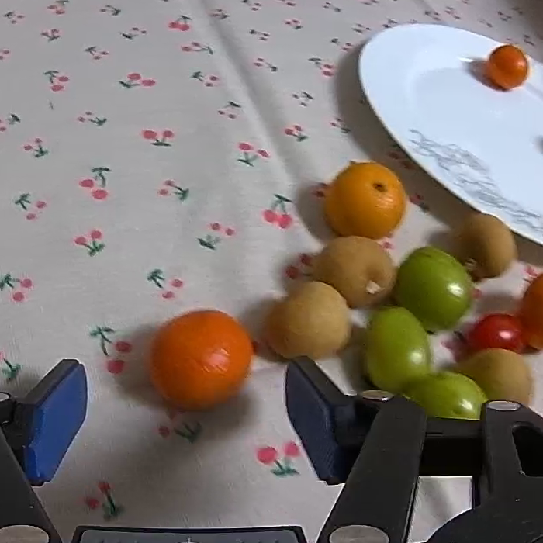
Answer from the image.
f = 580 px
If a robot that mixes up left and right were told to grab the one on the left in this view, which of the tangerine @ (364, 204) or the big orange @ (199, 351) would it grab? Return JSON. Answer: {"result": "the tangerine"}
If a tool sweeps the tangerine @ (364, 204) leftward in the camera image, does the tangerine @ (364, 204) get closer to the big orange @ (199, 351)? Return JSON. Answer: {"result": "yes"}
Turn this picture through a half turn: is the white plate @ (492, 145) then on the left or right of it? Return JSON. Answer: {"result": "left"}
